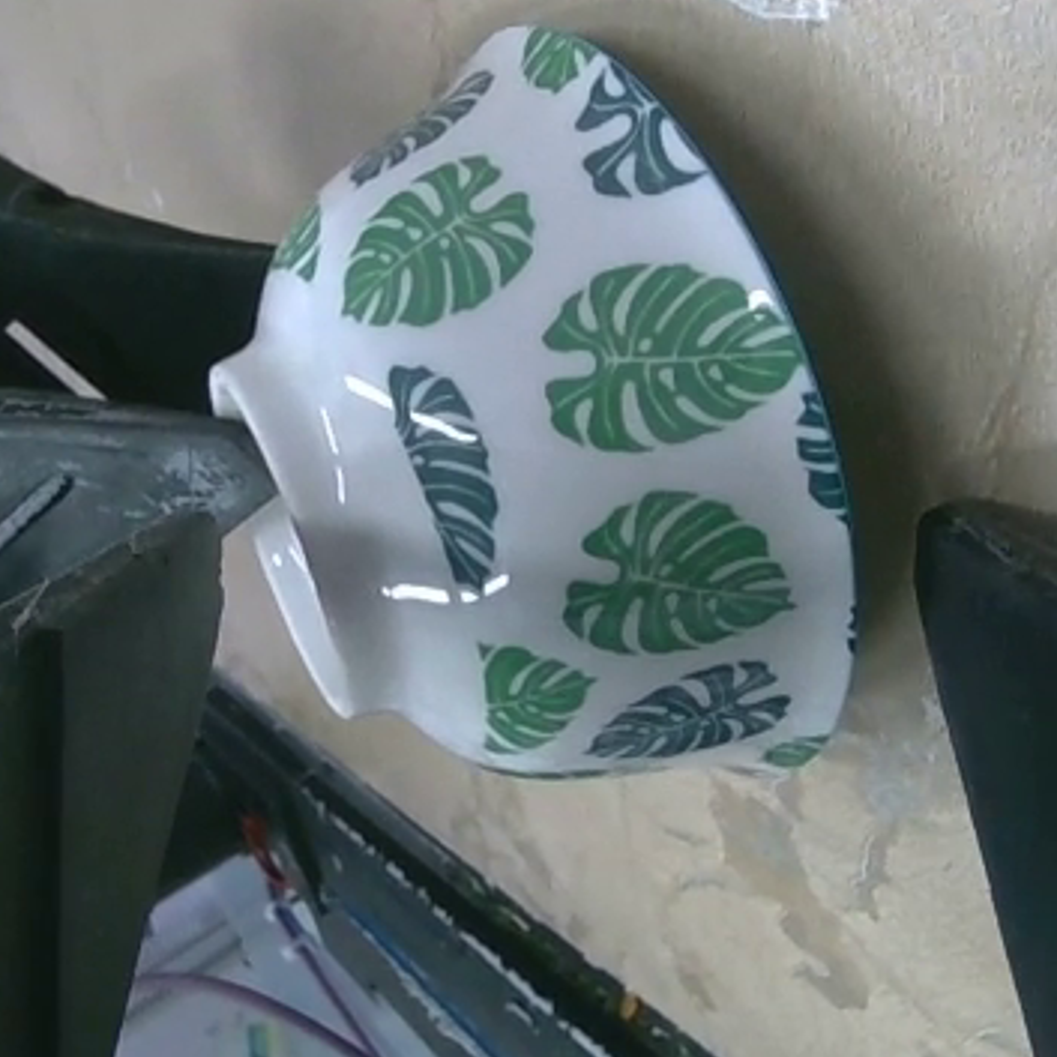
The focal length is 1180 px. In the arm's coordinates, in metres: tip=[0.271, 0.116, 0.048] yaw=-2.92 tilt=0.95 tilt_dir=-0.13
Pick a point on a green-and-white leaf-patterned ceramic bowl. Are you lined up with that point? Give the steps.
Green-and-white leaf-patterned ceramic bowl: pixel (549, 537)
Going straight down, the gripper lands at: (564, 527)
Offset right in the image ≈ 0.008 m
Offset up in the image ≈ 0.009 m
Image right, in the arm's axes = (cos(yaw), sin(yaw)) = (cos(-2.92), sin(-2.92)) = (-0.976, -0.220)
Image up, in the arm's axes = (-sin(yaw), cos(yaw)) = (0.220, -0.976)
Move = offset right * image right + offset up * image up = 0.008 * (-0.976, -0.220) + 0.009 * (0.220, -0.976) = (-0.006, -0.011) m
Goal = tip + move = (0.271, 0.116) + (-0.006, -0.011) = (0.265, 0.105) m
Distance to move = sqrt((-0.006)^2 + (-0.011)^2) = 0.013 m
Lined up (within 0.02 m)? 0.013 < 0.02, so yes
